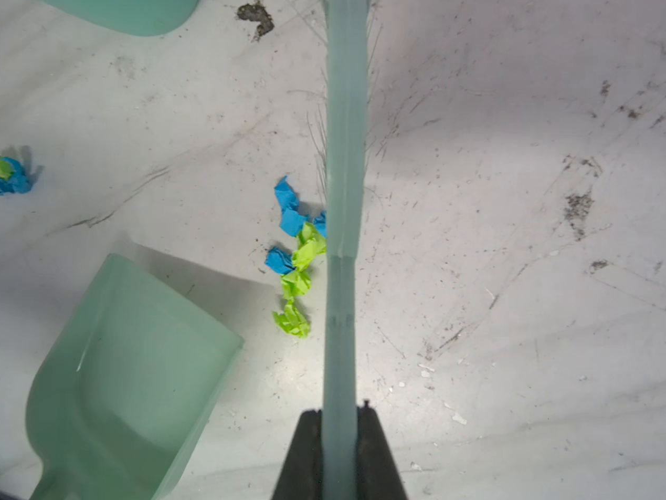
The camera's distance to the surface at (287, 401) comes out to 11.2 in.
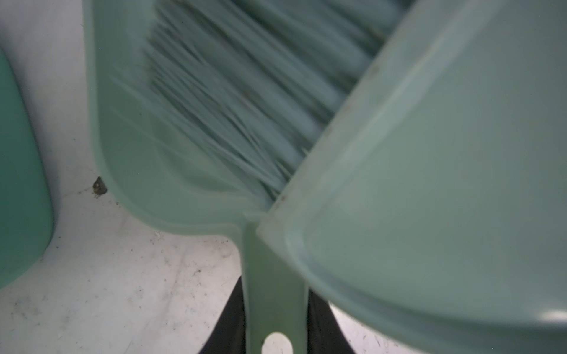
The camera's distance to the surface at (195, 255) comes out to 5.3 in.
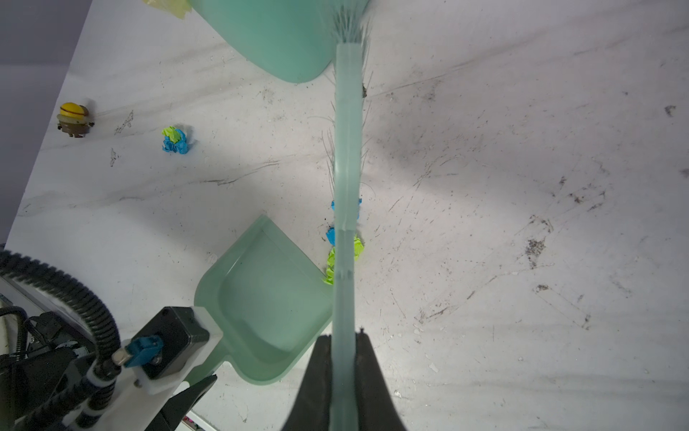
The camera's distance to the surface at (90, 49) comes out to 16.5 in.
